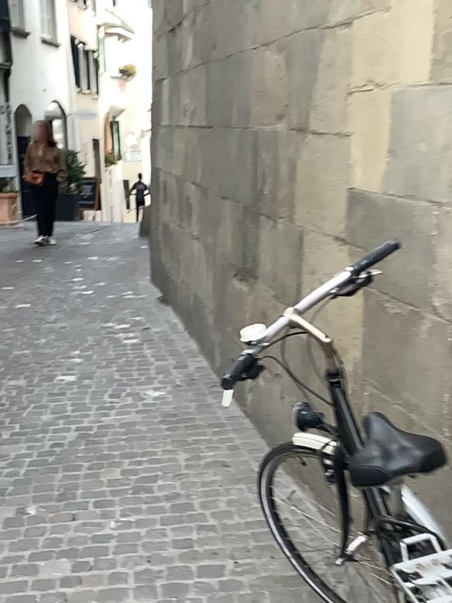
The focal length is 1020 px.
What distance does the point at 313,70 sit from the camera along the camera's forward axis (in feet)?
12.5

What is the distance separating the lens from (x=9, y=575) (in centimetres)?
330

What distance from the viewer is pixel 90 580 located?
3.24 meters

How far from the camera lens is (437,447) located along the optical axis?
1.81m

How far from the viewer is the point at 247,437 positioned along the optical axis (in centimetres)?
451

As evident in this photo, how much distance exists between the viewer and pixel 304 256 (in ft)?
12.7

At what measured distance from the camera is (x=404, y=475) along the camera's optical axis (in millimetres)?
1752

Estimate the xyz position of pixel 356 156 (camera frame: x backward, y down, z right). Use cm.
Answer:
(-330, -46, 41)

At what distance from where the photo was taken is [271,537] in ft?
11.4

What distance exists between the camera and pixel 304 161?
3913 millimetres
